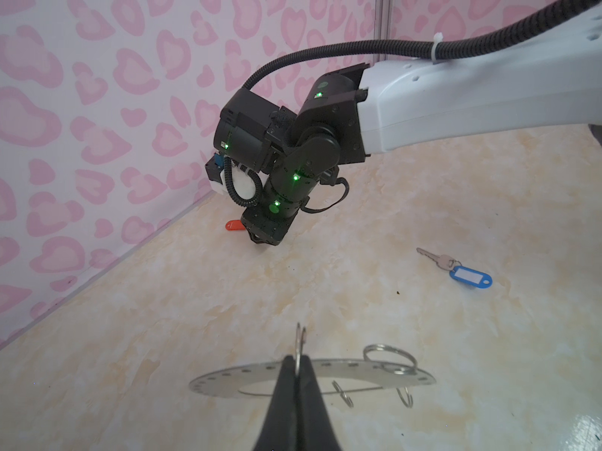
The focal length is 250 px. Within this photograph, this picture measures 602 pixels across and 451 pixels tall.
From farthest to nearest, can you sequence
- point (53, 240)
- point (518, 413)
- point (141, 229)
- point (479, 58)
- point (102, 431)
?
1. point (141, 229)
2. point (53, 240)
3. point (102, 431)
4. point (518, 413)
5. point (479, 58)

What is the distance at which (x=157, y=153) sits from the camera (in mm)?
472

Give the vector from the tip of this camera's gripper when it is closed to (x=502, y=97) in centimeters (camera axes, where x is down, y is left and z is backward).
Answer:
(-13.1, -13.8, -7.8)

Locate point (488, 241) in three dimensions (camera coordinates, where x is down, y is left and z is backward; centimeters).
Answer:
(2.2, -27.7, -38.2)

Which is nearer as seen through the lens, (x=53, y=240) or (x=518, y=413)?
(x=518, y=413)

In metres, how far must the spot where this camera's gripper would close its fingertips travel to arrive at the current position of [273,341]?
0.271

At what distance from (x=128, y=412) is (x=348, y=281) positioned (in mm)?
333

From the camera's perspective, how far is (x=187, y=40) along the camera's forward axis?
427 mm

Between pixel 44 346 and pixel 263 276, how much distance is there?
0.371 metres

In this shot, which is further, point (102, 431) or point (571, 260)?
point (571, 260)

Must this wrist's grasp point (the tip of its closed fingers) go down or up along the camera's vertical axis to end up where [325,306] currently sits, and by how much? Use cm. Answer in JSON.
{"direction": "down", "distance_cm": 5.8}

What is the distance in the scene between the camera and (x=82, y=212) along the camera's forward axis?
42.9cm

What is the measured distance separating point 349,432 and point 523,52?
34.2 cm

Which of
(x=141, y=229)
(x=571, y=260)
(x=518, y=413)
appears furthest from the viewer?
(x=141, y=229)

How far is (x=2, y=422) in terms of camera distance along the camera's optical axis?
337 millimetres

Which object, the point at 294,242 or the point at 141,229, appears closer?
the point at 294,242

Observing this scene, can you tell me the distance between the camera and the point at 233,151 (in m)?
0.276

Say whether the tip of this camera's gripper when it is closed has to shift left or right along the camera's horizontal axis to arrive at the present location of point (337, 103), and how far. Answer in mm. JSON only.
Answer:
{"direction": "right", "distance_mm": 33}

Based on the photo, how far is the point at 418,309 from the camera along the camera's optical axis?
0.340 meters

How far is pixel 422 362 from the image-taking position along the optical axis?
30.4 centimetres

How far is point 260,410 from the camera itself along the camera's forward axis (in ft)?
0.981

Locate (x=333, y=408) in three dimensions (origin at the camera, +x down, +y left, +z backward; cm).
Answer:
(19.5, -3.6, -29.0)

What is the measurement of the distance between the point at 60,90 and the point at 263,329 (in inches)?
16.82

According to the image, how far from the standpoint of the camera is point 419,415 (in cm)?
27.5

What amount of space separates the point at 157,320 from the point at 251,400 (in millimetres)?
196

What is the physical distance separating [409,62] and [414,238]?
0.262 metres

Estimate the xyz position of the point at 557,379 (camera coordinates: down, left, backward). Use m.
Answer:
(0.152, -0.272, -0.276)
